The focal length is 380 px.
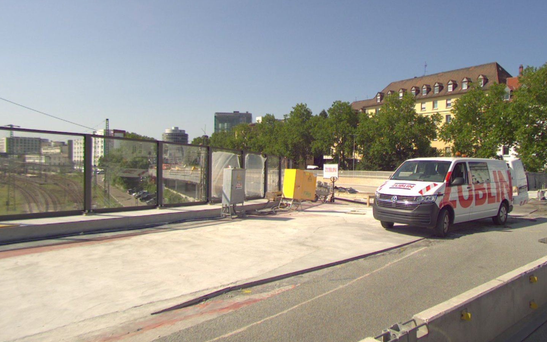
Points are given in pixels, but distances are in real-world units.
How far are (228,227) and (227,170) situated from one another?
2148 mm

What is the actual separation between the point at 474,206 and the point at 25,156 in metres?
10.7

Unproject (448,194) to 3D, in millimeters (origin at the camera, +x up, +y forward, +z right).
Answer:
(-547, 9090, 4311)

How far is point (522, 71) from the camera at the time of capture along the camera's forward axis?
52481 millimetres

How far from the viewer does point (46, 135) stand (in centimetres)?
826

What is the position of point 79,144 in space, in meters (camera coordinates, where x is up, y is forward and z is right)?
(0.59, 8.84, -4.44)

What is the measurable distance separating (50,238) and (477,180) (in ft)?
33.6

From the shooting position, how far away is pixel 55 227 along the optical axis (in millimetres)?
7831

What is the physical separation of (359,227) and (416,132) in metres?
62.0

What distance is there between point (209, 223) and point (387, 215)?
15.3ft

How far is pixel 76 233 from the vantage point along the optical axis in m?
8.06

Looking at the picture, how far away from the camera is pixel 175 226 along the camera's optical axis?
940 cm

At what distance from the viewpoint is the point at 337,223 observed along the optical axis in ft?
35.9

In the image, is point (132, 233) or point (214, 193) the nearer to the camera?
point (132, 233)

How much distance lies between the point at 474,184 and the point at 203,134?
17.5 m

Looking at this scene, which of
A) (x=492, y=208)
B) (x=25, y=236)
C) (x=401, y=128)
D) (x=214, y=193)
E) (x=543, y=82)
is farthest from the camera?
(x=401, y=128)

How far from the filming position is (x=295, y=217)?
460 inches

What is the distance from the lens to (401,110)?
239 ft

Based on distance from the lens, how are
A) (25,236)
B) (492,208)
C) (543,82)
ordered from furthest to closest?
(543,82), (492,208), (25,236)

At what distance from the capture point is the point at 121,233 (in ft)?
27.0

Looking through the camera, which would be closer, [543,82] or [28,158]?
[28,158]

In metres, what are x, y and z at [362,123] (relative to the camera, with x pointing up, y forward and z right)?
(9.37, 76.04, 18.18)

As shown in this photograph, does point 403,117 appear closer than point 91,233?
No
